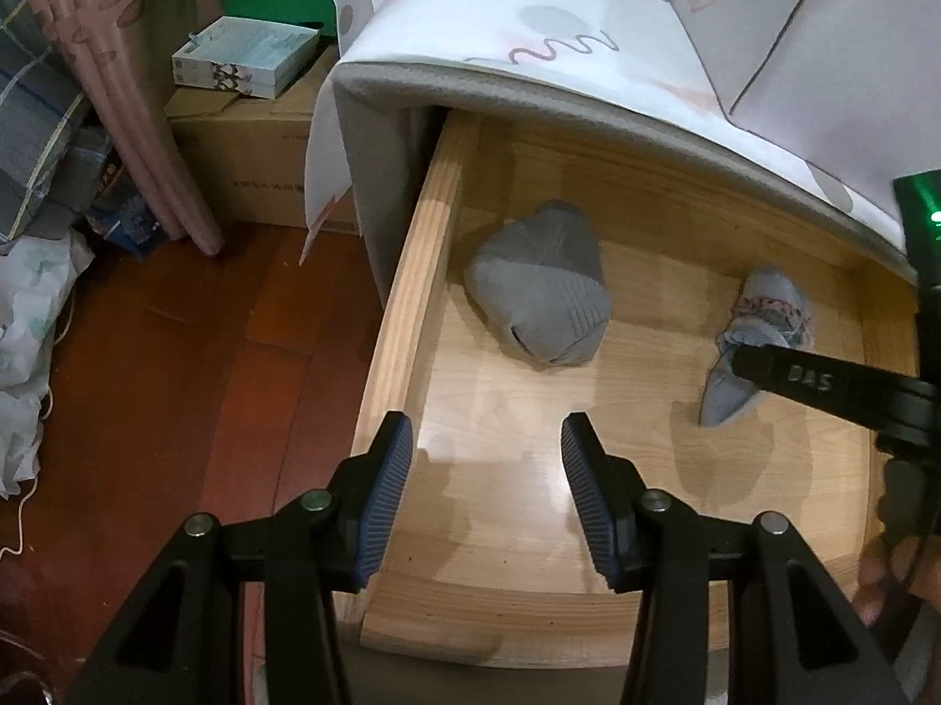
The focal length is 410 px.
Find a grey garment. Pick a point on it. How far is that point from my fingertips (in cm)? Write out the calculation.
Where the fingertips would meet: at (483, 415), depth: about 13.1 cm
Grey garment: at (534, 276), depth: about 20.2 cm
Ahead = object depth - fingertip depth = 20.2 - 13.1 = 7.1 cm
Right of the fingertips: about 2.5 cm
Down from the fingertips: about -5.0 cm
Distance = sqrt(ahead^2 + right^2 + down^2) = sqrt(7.1^2 + 2.5^2 + (-5.0)^2) = 9.0 cm
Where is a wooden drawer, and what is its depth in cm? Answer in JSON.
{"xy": [486, 575], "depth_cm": 17.9}
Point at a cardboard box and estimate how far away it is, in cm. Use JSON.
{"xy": [241, 146], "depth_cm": 41.6}
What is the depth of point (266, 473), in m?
0.46
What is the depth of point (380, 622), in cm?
10.6
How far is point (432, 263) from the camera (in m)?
0.16
